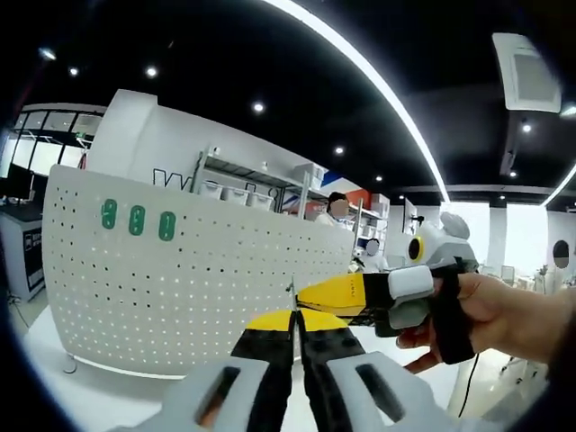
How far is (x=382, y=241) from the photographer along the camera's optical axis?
179.19 inches

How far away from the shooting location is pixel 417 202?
5.088m

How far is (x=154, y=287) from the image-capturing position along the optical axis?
0.228 meters

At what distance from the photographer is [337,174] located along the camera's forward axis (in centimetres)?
413.0

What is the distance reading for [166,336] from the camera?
0.232m

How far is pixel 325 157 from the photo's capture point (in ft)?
12.544

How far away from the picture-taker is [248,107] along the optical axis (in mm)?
2567

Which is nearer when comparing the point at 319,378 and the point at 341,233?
the point at 319,378

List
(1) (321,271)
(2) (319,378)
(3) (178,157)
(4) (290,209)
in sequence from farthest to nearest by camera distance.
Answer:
(4) (290,209)
(3) (178,157)
(1) (321,271)
(2) (319,378)

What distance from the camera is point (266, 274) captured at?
13.82 inches

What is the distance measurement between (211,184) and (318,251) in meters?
1.921

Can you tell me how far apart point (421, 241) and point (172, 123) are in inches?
118.88

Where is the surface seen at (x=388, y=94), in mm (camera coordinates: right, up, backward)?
(944, 1239, -1405)

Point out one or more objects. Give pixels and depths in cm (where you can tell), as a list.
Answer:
- desk (18, 233)
- white table (54, 369)
- thin metal hook wire (291, 291)
- white perforated mounting plate (180, 279): 25.6 cm
- person (335, 209): 179.3 cm

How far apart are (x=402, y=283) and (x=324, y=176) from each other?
3935 millimetres

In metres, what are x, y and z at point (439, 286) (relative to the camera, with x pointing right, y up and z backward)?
(0.110, -0.050, -0.105)

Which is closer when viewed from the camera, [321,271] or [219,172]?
[321,271]

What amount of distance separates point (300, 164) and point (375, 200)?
8.388ft
